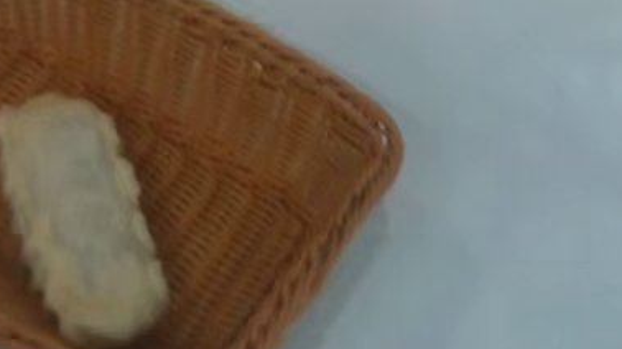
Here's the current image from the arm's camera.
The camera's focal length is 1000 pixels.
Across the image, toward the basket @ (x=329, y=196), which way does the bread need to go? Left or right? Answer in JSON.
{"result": "right"}
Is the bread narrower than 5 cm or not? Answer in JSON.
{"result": false}
